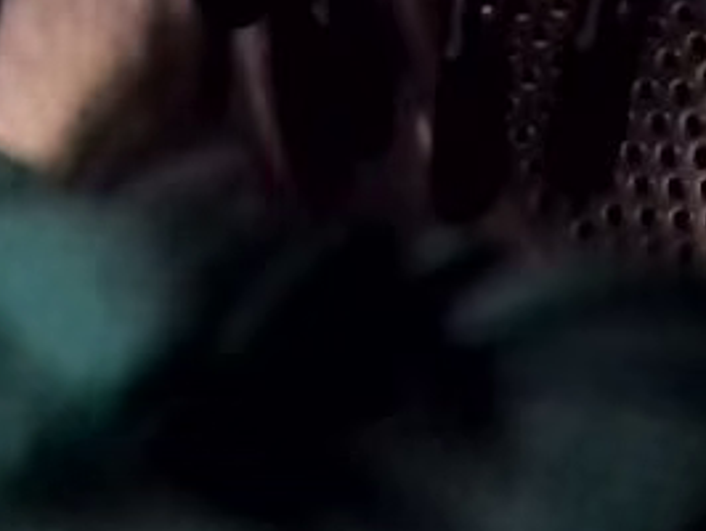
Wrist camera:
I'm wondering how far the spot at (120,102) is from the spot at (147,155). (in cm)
1.0
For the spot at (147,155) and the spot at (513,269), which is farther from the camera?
spot at (147,155)
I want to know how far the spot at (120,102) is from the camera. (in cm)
13.5
